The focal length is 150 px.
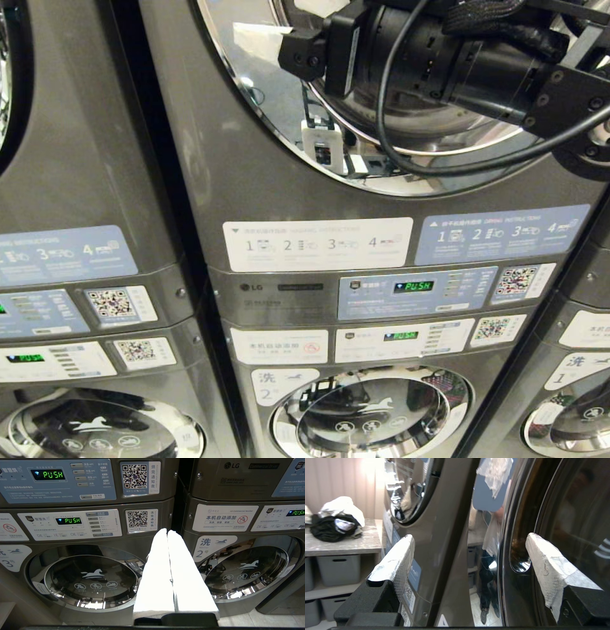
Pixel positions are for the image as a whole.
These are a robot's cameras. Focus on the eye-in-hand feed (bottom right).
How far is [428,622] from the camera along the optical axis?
0.515 meters

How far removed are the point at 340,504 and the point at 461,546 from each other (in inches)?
45.13

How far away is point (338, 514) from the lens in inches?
40.14

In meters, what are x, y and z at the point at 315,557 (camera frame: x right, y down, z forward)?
(-0.963, 0.086, 1.036)

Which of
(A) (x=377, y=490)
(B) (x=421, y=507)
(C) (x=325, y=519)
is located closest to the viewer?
(B) (x=421, y=507)

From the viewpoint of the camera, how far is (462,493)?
344mm

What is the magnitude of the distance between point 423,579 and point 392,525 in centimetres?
32.1

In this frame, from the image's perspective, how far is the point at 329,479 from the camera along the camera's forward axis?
1.143 meters

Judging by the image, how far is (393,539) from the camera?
635 mm

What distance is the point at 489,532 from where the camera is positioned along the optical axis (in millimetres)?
221

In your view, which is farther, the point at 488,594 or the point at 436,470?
the point at 436,470

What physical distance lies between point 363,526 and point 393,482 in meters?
0.813

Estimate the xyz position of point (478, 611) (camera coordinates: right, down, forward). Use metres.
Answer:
(0.031, 0.104, 0.243)

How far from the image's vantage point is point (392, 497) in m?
0.623

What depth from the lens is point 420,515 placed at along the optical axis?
1.448 ft

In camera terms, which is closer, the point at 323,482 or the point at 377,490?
the point at 323,482

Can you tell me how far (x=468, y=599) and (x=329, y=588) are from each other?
1362 mm

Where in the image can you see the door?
(567, 518)

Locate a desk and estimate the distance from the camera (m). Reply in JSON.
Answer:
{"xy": [353, 544], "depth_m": 1.039}
